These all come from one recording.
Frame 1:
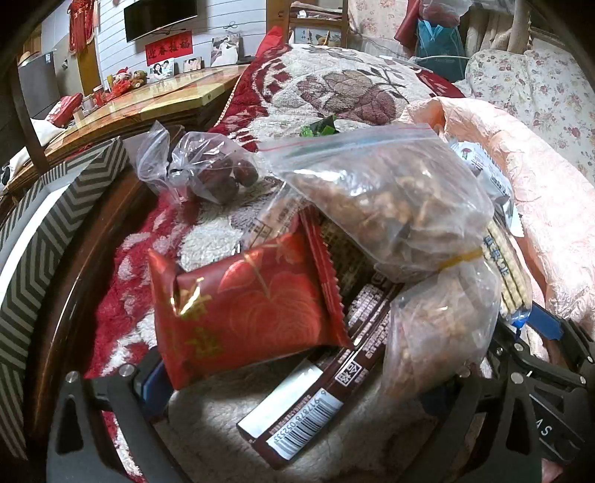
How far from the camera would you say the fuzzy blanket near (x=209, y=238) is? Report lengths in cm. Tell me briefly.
That's 12.7 cm.

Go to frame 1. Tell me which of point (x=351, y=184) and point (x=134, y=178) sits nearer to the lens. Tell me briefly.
Point (x=351, y=184) sits closer.

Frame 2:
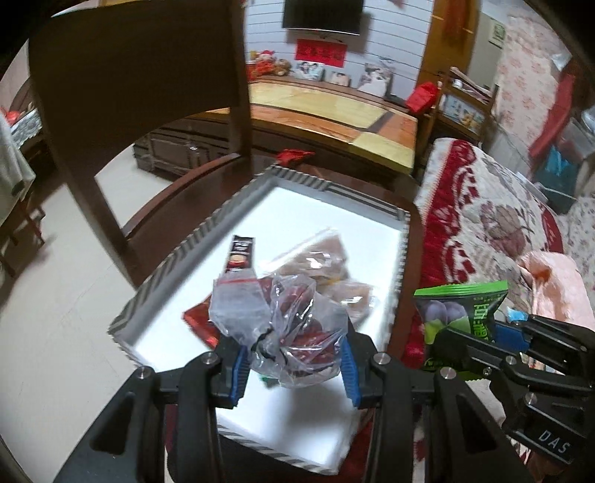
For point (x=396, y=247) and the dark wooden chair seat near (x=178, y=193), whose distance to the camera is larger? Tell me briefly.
The dark wooden chair seat near (x=178, y=193) is further away.

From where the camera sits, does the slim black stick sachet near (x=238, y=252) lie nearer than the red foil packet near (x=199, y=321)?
No.

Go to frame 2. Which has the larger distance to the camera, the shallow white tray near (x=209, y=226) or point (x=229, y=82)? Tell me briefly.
Point (x=229, y=82) is further.

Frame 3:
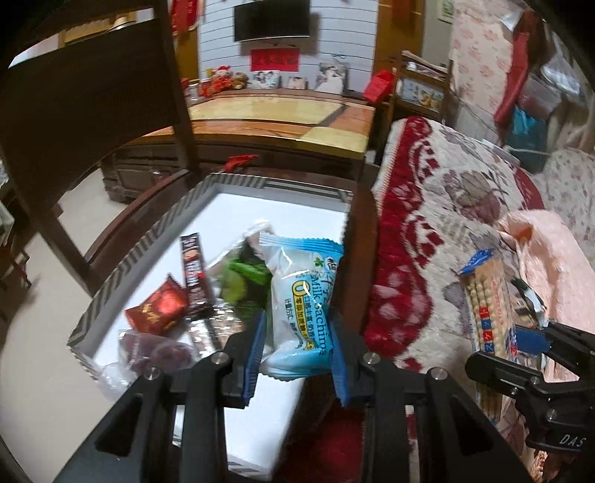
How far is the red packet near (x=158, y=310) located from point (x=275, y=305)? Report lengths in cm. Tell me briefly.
Somewhere around 13.1 cm.

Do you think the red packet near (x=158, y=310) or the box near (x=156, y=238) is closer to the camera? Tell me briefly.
The red packet, it seems.

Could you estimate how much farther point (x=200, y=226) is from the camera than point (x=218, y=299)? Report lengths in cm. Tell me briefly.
About 10.2 cm further away.

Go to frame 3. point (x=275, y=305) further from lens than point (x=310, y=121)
No.

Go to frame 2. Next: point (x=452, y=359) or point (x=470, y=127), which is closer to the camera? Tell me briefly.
That would be point (x=452, y=359).

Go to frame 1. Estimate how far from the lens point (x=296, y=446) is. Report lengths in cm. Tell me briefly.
I'd estimate 6.4 cm.

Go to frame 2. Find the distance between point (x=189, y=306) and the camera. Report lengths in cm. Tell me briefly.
Depth: 21.4 cm.

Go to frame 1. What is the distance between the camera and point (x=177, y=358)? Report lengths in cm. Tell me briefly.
It's about 6.8 cm away.

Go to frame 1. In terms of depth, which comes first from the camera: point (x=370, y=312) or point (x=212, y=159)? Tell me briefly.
That's point (x=370, y=312).

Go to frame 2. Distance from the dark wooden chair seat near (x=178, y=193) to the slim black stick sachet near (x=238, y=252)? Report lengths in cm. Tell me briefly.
Approximately 19.5 cm.

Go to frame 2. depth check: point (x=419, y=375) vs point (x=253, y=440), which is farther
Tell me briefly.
I'd go with point (x=253, y=440).

